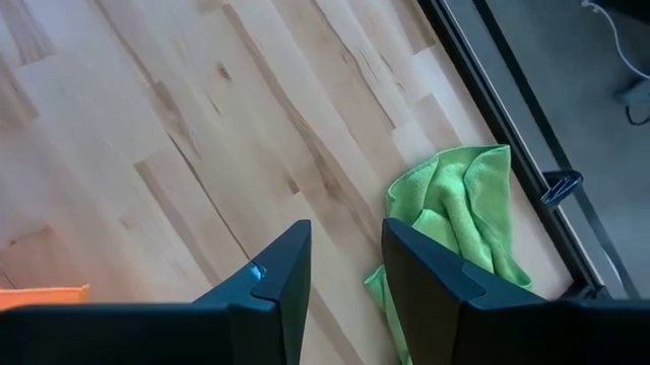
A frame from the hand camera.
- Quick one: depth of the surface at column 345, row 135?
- 39 cm
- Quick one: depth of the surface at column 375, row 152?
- 40 cm
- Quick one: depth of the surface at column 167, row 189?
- 34 cm
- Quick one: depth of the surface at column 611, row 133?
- 177 cm
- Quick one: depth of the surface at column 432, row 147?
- 43 cm
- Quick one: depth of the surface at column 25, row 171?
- 30 cm
